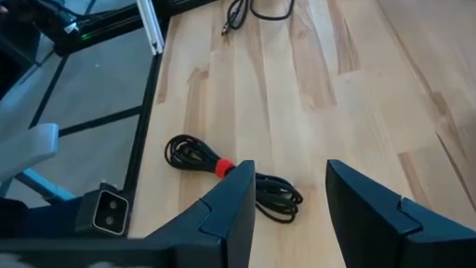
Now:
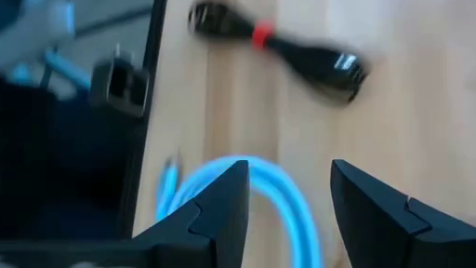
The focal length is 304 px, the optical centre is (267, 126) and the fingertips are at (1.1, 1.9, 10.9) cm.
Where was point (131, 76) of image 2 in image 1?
[114, 203]
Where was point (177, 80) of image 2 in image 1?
[152, 203]
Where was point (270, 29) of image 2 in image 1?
[229, 163]
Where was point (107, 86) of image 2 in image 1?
[94, 213]
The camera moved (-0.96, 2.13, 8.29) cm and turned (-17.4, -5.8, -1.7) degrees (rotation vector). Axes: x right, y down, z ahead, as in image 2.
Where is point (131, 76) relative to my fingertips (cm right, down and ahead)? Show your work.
In image 1: (114, 203)
Lens distortion: small
With the camera's turn undone = (114, 203) rotated by (17.4, 5.8, 1.7) degrees = (154, 104)
Parallax in y = 104 - 76 = 28 px
Pixels from centre = 104 - 126 = -22 px
Depth = (focal length * move down - pixels from centre * move ahead) / parallax = (304 * 2.13 - (-22) * 8.29) / 28 = (647.52 - (-182.38)) / 28 = 829.9 / 28 = 29.6 cm
Right of the camera = (x - centre x) * depth / focal length = (131 - 267) * 29.6 / 304 = -13.2 cm
Down from the camera = (y - centre y) * depth / focal length = (76 - 126) * 29.6 / 304 = -4.9 cm
Offset = (right, down, depth) - fingertips = (-13.2, -4.9, 29.6) - (1.1, 1.9, 10.9) = (-14.3, -6.8, 18.7) cm
Is that point where the fingertips would close? no
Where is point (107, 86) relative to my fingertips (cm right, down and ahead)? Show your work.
In image 1: (94, 213)
Lens distortion: small
With the camera's turn undone = (94, 213) rotated by (17.4, 5.8, 1.7) degrees = (137, 112)
Parallax in x = 137 - 107 = 30 px
Pixels from centre = 137 - 267 = -130 px
Depth = (focal length * move right - pixels from centre * move ahead) / parallax = (304 * (-0.96) - (-130) * 8.29) / 30 = (-291.84 - (-1077.7)) / 30 = 785.86 / 30 = 26.2 cm
Right of the camera: about -13.9 cm
Down from the camera: about -3.5 cm
Offset = (right, down, depth) - fingertips = (-13.9, -3.5, 26.2) - (1.1, 1.9, 10.9) = (-15.0, -5.4, 15.3) cm
Is that point where the fingertips would close? no
